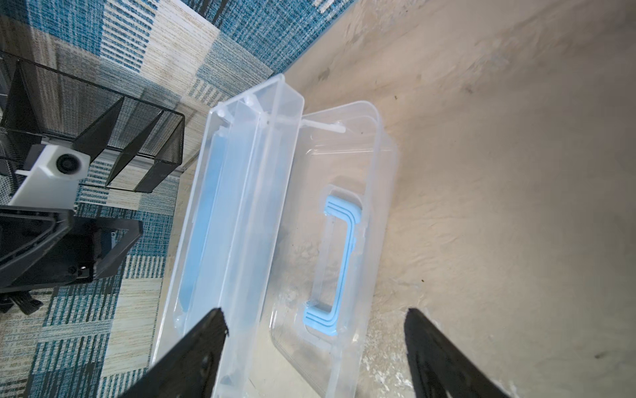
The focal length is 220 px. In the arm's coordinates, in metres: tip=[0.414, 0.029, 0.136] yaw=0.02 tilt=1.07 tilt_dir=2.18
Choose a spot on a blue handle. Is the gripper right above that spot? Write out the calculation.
Blue handle: pixel (321, 319)
Going straight down, the gripper lands at: (422, 305)
Offset right in the image ≈ -0.106 m
Offset up in the image ≈ -0.018 m
Image right, in the arm's axes = (cos(yaw), sin(yaw)) = (cos(0.02), sin(0.02)) = (1.000, 0.020)
Image up, in the arm's axes = (-sin(yaw), cos(yaw)) = (-0.020, 1.000)
Move = offset right * image right + offset up * image up = -0.106 * (1.000, 0.020) + (-0.018) * (-0.020, 1.000) = (-0.106, -0.020) m
Target = tip + move = (0.414, 0.029) + (-0.106, -0.020) = (0.308, 0.009) m
Length of the move = sqrt((-0.106)^2 + (-0.020)^2) = 0.108 m
Lined up (within 0.02 m)? 0.108 >= 0.02, so no
